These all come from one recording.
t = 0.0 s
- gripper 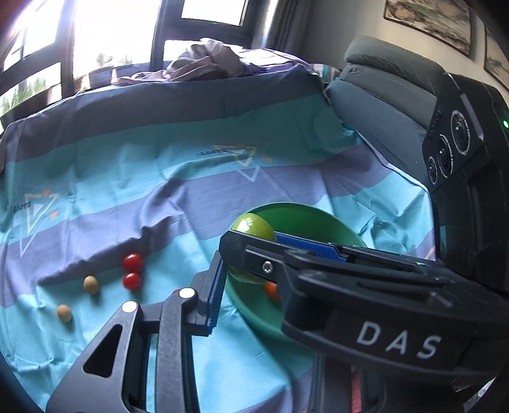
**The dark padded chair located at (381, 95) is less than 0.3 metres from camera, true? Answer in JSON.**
{"result": false}

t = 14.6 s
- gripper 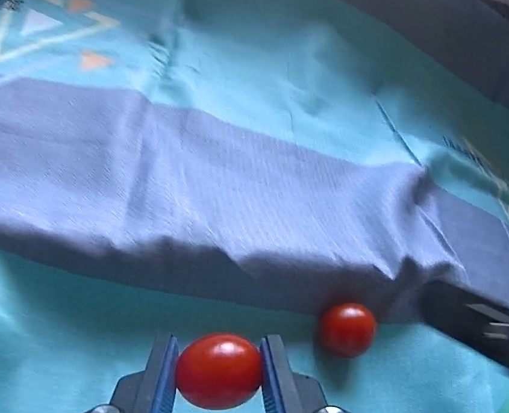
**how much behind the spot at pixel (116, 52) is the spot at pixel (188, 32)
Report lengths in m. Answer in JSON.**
{"result_m": 0.048}

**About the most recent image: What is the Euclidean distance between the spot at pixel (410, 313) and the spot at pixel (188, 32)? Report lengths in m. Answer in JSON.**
{"result_m": 0.310}

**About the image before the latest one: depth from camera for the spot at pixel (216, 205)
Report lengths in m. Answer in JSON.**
{"result_m": 0.372}

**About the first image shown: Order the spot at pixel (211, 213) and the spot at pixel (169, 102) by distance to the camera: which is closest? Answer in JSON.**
{"result": "spot at pixel (211, 213)"}

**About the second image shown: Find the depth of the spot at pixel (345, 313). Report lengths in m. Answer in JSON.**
{"result_m": 0.188}

